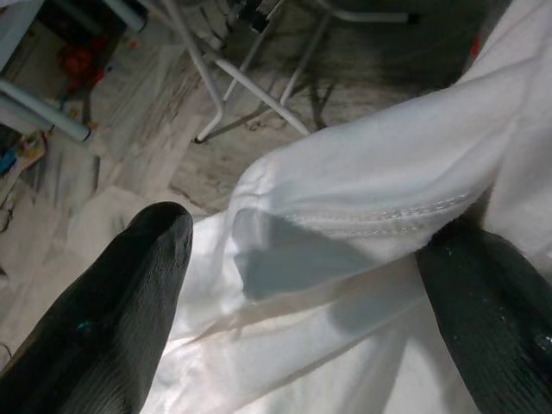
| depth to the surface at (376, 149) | 89 millimeters |
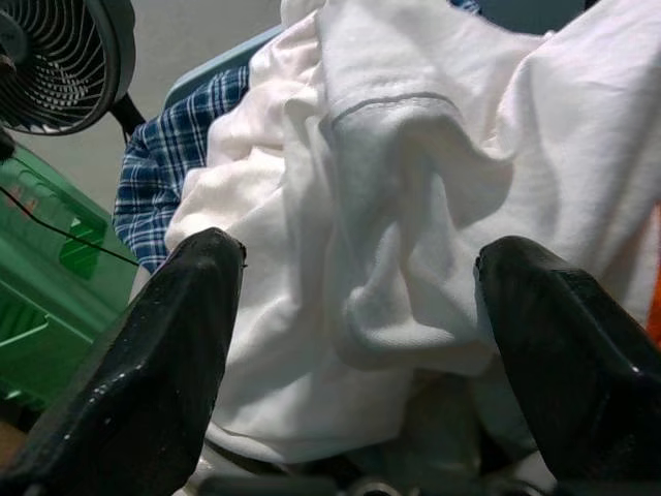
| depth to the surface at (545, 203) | 109 millimeters |
